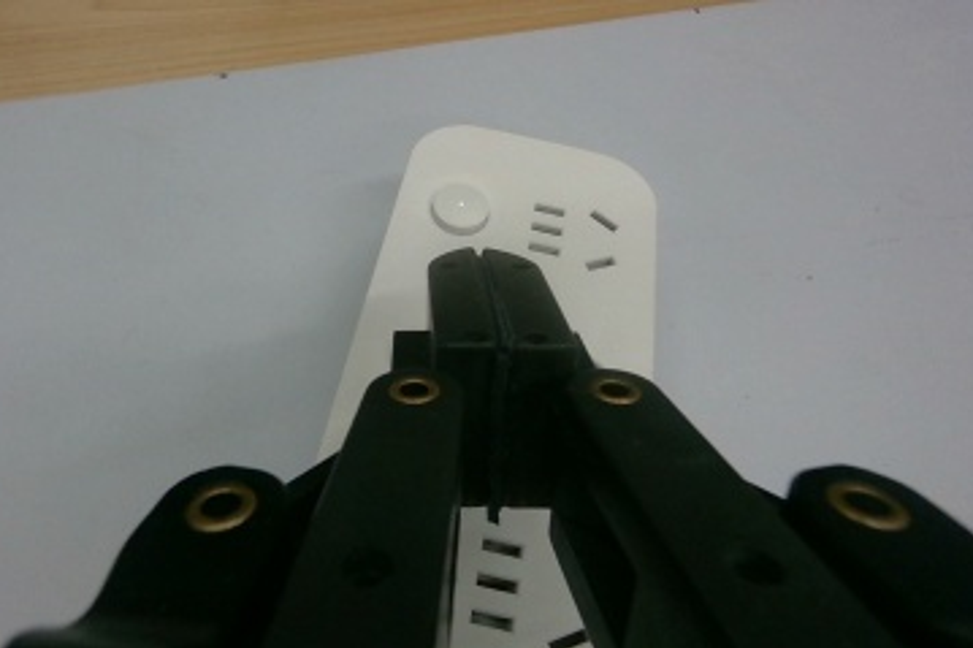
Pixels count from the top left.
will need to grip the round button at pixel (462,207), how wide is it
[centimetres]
1.4 centimetres
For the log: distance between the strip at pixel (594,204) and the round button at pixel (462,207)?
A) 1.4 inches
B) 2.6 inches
A
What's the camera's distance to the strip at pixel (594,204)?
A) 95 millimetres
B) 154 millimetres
B
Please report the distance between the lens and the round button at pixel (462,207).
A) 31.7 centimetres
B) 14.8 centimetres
B
